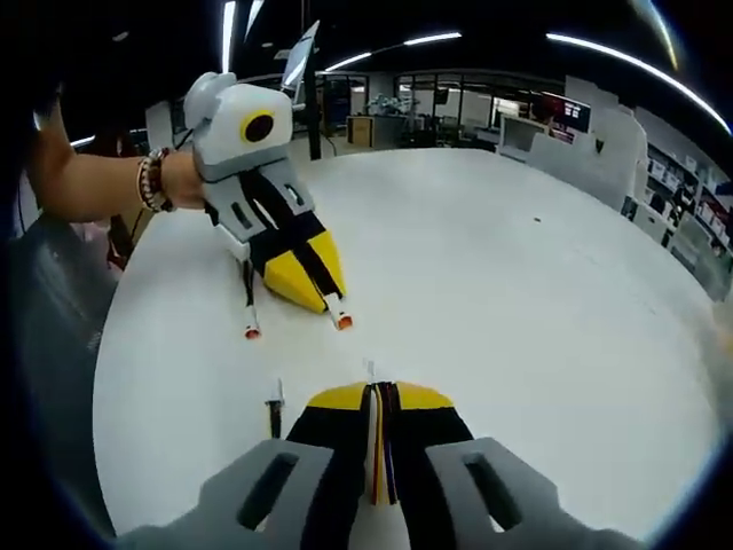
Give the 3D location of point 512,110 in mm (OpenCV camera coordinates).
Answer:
(2742, -3351, 3386)

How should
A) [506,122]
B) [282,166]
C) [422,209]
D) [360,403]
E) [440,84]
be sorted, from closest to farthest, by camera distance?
[360,403]
[282,166]
[422,209]
[506,122]
[440,84]

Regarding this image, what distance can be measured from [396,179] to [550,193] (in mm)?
408

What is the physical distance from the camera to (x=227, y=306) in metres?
0.171

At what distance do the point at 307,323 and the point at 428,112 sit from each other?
216.93 inches

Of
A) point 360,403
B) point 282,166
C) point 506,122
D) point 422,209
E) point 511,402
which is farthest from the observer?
point 506,122

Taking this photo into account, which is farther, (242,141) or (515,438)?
(242,141)

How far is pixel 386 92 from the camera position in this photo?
14.857 feet

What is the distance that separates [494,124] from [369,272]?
17.071 ft

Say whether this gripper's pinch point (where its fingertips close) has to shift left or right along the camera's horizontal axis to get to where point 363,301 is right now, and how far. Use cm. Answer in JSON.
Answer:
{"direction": "left", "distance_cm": 2.0}

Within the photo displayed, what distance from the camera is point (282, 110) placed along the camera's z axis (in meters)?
0.133

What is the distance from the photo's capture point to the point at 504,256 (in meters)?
0.232

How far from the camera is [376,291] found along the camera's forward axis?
189 millimetres

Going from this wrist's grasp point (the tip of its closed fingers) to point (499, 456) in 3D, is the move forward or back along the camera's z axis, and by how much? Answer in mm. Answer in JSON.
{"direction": "back", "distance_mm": 82}

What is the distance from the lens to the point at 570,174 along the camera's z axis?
2.047 feet

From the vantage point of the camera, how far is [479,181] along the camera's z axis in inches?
17.63

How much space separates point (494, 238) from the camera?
25.9 centimetres

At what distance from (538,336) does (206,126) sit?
0.949 ft

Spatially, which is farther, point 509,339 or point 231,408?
point 509,339

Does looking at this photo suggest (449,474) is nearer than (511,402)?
Yes

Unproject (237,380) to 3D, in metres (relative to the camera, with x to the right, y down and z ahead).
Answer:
(-0.086, 0.064, 0.123)

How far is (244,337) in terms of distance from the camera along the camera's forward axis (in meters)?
0.149

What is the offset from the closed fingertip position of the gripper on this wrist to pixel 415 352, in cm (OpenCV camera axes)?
(1.4, -0.8, 1.8)

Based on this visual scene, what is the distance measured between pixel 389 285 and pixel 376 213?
0.445 ft

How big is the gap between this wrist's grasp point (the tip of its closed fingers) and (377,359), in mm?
19

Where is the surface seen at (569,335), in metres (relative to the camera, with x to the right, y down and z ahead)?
(0.161, 0.047, 0.148)

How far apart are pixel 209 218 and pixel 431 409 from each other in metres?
0.394
